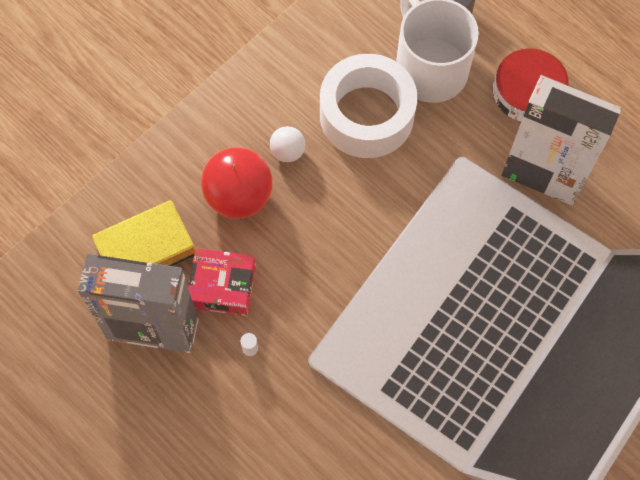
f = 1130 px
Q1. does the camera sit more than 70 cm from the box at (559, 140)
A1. yes

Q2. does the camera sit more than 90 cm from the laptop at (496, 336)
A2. yes

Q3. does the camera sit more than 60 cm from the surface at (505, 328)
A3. yes

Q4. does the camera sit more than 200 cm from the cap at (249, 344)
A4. no

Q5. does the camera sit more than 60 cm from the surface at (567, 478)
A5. yes

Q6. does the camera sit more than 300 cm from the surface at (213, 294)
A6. no

